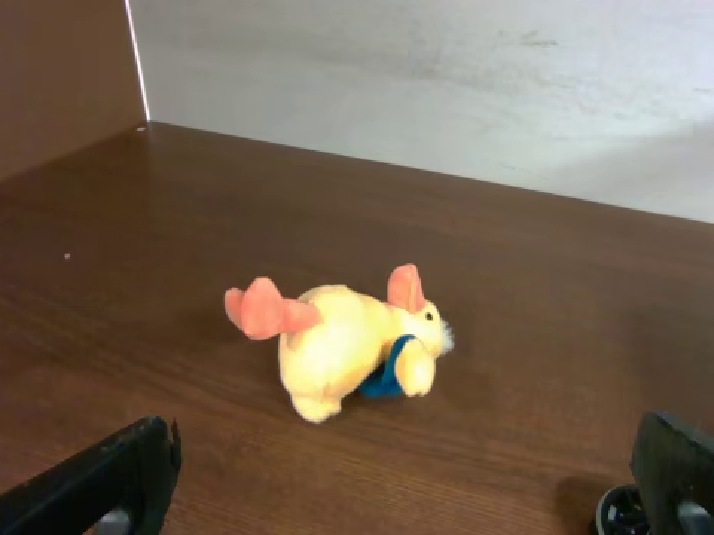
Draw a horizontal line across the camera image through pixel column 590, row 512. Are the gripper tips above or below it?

above

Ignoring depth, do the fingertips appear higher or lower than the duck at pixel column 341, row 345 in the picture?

lower

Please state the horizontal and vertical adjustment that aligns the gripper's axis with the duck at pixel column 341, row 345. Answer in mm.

left 38 mm, down 82 mm

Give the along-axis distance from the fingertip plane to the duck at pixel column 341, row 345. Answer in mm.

148 mm

